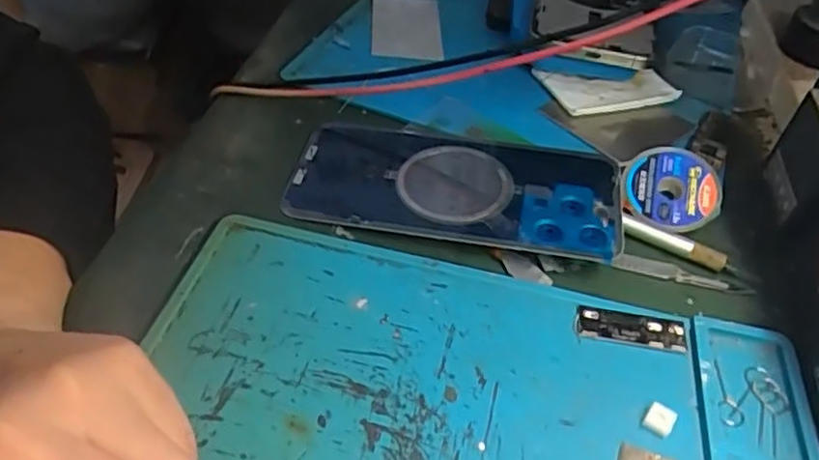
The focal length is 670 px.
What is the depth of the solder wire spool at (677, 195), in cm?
32.8
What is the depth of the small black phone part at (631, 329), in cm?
27.5
